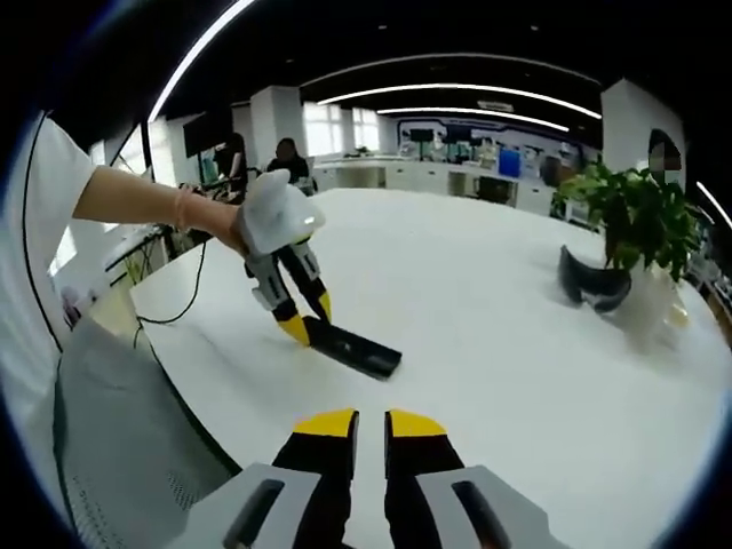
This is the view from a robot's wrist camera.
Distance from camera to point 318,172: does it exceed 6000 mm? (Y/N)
N
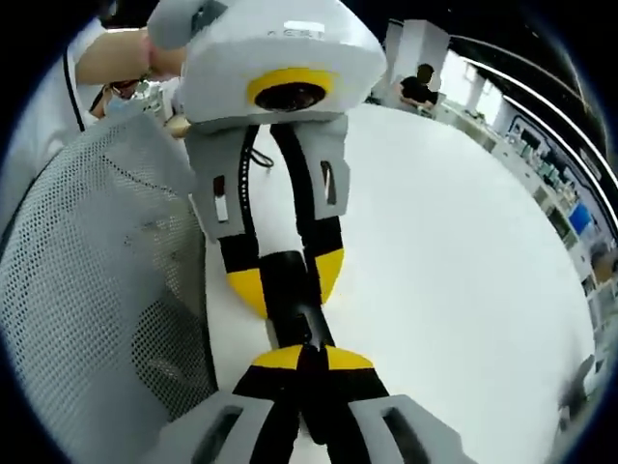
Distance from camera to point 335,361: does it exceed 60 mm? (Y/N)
Y
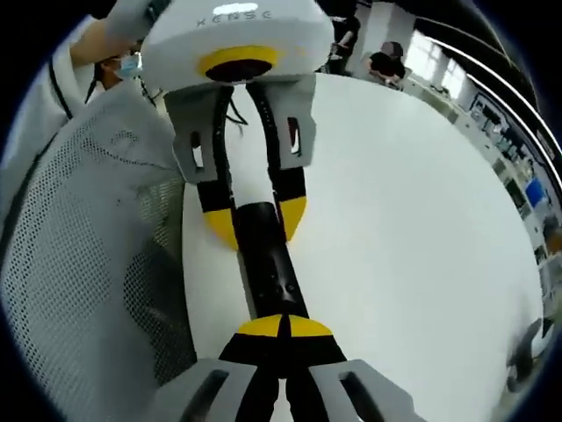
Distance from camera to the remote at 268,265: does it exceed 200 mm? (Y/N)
N
